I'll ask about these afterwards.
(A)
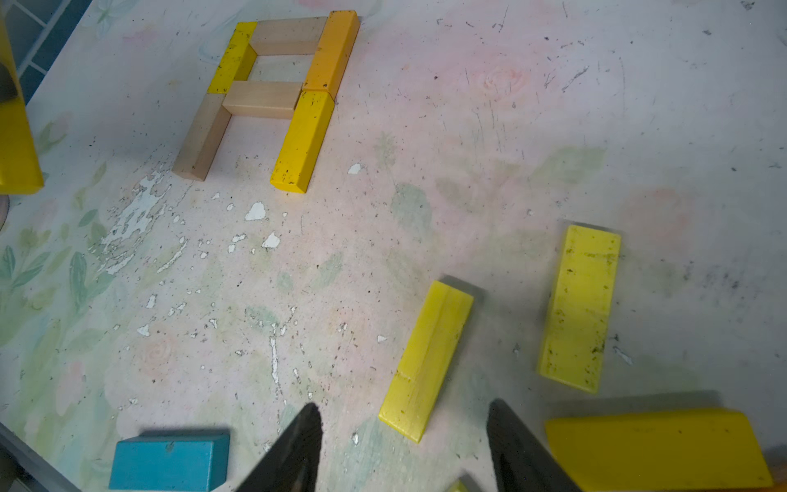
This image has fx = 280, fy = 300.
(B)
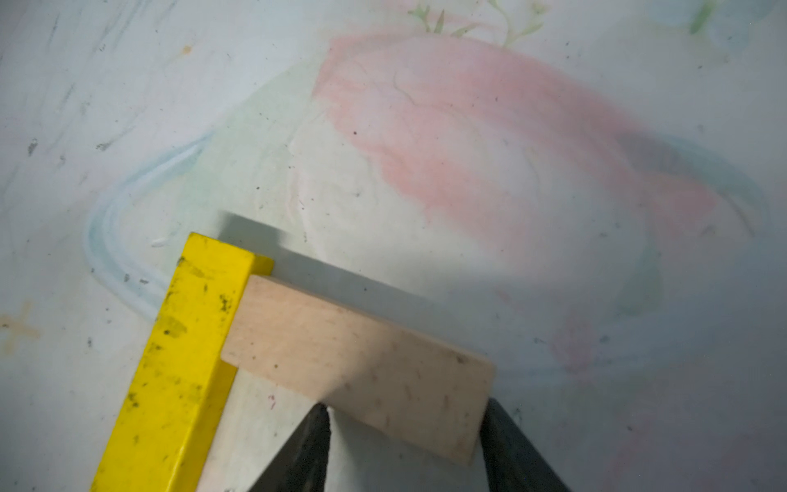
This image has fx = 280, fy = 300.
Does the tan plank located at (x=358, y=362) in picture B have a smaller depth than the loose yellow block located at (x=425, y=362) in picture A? yep
